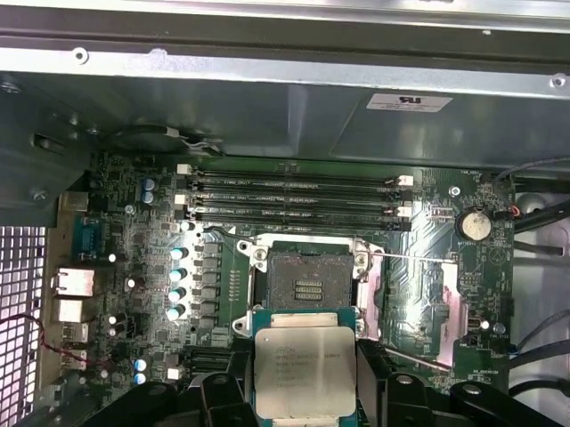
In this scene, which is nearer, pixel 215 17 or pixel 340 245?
pixel 215 17

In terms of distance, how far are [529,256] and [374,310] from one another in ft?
0.426

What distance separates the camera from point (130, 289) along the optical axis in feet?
0.813

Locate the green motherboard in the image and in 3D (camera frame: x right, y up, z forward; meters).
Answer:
[134, 231], at (-0.107, -0.009, 0.251)

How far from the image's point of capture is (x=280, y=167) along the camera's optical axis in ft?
0.821

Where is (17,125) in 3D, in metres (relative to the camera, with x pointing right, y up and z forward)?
(-0.114, 0.040, 0.149)

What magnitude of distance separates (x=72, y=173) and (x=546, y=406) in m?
0.357

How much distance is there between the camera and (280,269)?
0.246m

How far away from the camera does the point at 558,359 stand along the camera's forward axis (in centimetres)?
25.8

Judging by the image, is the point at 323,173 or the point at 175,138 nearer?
the point at 175,138

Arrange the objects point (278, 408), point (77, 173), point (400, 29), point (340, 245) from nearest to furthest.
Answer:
point (400, 29) < point (278, 408) < point (77, 173) < point (340, 245)

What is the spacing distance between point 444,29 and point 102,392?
289 millimetres

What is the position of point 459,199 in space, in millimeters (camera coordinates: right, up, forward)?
(125, 13, 249)

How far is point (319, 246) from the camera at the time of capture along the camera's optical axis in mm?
247

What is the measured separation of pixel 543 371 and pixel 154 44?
0.322 metres

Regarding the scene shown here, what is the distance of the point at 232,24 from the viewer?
0.329ft

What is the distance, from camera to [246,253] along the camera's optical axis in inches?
9.77

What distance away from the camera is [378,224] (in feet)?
0.810
